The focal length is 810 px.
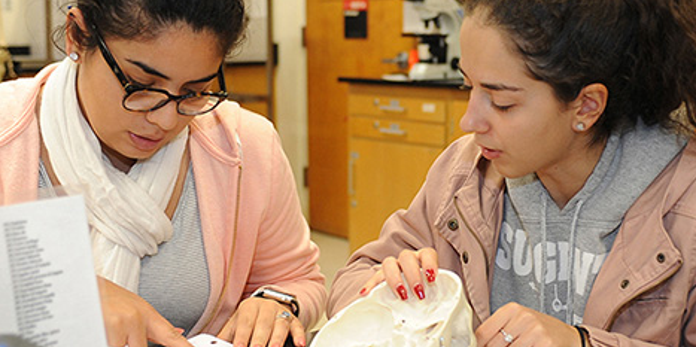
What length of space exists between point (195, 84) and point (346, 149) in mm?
3484

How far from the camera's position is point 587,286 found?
3.84 feet

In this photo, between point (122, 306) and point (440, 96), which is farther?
point (440, 96)

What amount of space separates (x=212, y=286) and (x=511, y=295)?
1.60ft

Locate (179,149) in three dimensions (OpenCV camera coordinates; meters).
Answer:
(-0.28, -0.04, 1.36)

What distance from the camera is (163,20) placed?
1.16m

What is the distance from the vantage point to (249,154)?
1.42 metres

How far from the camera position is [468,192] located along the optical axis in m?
1.26

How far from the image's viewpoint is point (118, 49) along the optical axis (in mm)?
1172

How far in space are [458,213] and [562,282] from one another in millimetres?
190

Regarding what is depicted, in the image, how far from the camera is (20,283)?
1.64ft

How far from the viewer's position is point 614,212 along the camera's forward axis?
1147mm

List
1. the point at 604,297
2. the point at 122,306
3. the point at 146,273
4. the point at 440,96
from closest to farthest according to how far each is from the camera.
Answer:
the point at 122,306
the point at 604,297
the point at 146,273
the point at 440,96

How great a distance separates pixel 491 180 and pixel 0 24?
11.0ft

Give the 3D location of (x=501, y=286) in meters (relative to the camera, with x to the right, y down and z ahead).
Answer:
(0.25, 0.18, 1.28)

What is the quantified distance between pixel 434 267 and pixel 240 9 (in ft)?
1.69

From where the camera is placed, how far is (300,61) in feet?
15.9

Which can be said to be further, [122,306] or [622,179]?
[622,179]

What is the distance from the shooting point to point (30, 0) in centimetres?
461

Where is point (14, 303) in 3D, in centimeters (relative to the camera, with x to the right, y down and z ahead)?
(-20, 8, 49)

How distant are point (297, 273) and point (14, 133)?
51 centimetres

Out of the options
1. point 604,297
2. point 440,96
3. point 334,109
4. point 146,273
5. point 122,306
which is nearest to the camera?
point 122,306

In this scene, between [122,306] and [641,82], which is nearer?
[122,306]
